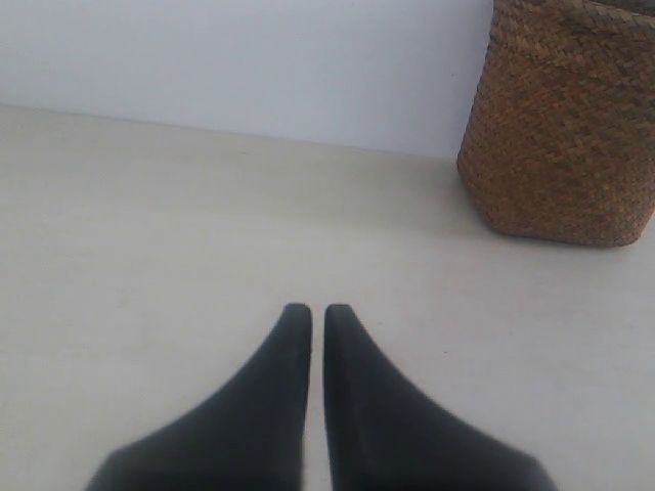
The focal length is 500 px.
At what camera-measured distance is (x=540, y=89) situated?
45.0cm

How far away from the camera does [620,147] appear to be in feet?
1.457

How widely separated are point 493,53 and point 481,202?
0.494 feet

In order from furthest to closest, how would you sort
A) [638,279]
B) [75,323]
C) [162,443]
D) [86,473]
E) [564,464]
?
[638,279] → [75,323] → [564,464] → [86,473] → [162,443]

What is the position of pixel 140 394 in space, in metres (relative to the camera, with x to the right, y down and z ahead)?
(-0.114, 0.106, 0.314)

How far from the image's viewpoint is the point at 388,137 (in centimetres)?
68.2

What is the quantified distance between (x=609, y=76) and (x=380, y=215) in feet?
0.785

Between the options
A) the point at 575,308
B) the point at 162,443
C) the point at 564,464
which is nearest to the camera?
the point at 162,443

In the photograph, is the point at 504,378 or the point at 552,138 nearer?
the point at 504,378

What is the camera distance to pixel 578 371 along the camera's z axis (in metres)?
0.378

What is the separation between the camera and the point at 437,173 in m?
0.646

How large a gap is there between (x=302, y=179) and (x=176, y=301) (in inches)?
9.58

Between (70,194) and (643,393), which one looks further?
(70,194)

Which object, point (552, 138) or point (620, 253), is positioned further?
point (620, 253)

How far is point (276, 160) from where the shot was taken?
62.2 cm

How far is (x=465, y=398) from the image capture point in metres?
0.343

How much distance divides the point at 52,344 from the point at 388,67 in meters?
0.480

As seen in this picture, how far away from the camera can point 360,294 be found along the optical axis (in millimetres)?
421

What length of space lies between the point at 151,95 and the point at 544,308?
52.1 centimetres

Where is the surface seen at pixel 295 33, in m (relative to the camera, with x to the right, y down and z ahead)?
(-0.037, -0.229, 0.612)

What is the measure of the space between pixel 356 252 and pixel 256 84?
0.956ft

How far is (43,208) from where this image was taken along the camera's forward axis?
469mm

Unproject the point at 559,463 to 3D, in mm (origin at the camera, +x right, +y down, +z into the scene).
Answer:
(142, 147, 310)
